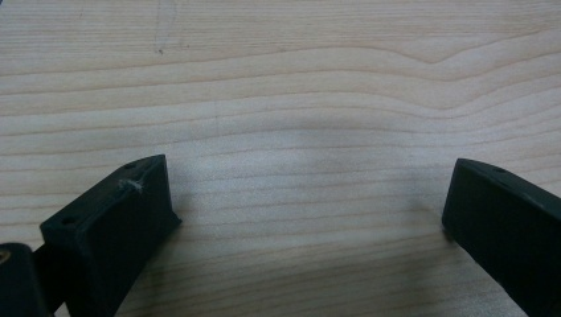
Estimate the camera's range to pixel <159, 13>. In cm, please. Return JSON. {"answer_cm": 13.9}
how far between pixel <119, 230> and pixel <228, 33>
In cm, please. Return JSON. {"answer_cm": 10.3}
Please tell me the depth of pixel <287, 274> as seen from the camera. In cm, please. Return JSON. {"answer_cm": 9.0}
